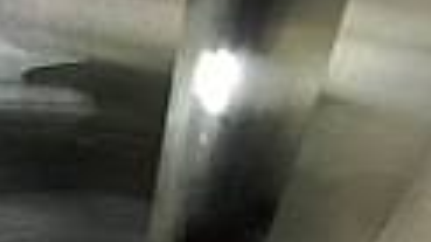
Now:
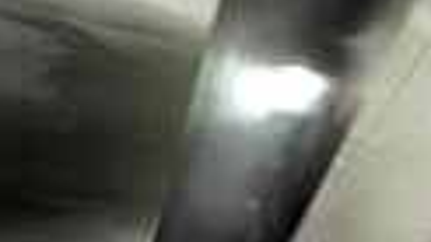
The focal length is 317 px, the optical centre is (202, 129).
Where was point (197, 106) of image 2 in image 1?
moved
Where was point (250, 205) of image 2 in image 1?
moved
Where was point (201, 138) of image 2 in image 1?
moved
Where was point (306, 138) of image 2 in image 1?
moved
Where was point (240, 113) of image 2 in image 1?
moved
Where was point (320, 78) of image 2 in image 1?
moved
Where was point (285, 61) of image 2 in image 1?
moved
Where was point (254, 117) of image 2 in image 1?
moved
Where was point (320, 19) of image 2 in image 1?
on the gripper
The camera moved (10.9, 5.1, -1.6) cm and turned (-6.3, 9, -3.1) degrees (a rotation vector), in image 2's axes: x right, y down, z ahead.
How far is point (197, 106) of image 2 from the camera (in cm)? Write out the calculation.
In image 1: it moved, so can't triangulate
Depth ≈ 8.8 cm
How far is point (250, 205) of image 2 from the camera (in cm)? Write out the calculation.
In image 1: it moved, so can't triangulate
Depth ≈ 9.4 cm
